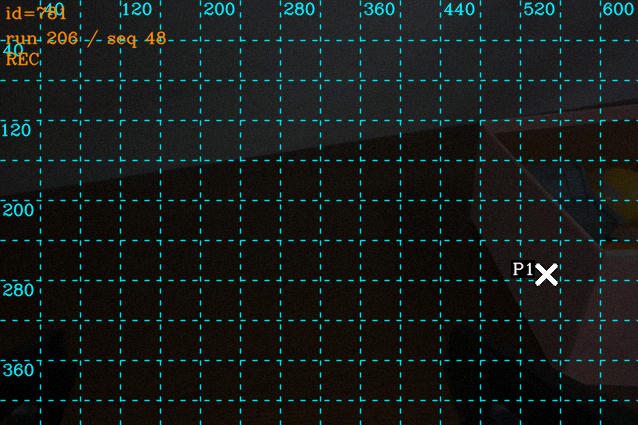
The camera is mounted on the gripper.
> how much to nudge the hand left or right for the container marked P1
Right by 18.5 centimetres.
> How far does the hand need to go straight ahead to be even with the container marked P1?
~13.9 centimetres.
